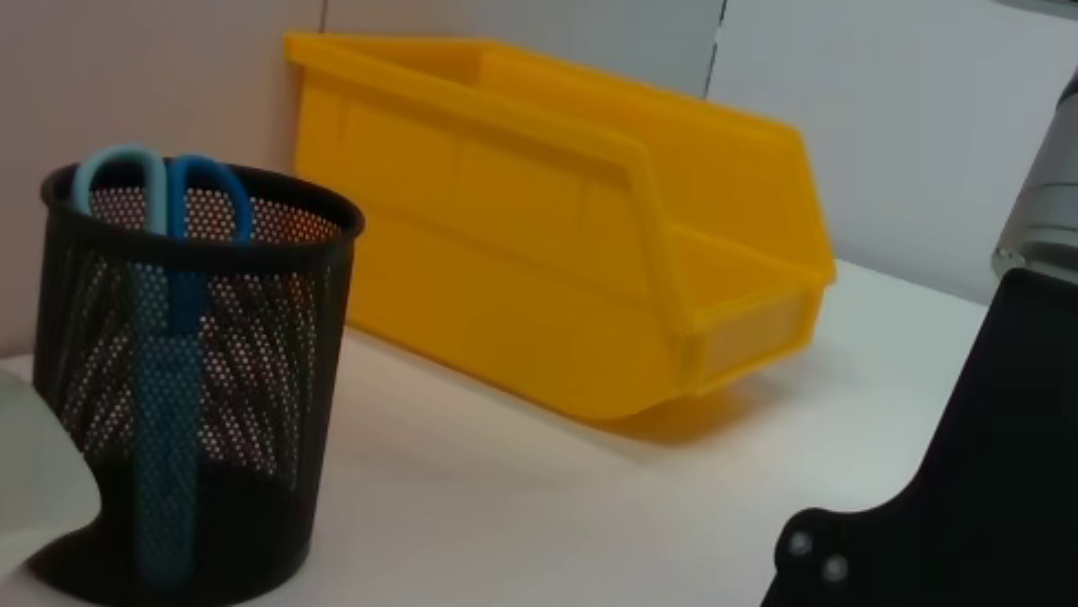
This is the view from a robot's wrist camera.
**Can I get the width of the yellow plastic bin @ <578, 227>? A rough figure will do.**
24 centimeters

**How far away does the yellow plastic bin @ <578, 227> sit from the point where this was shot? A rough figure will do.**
52 centimeters

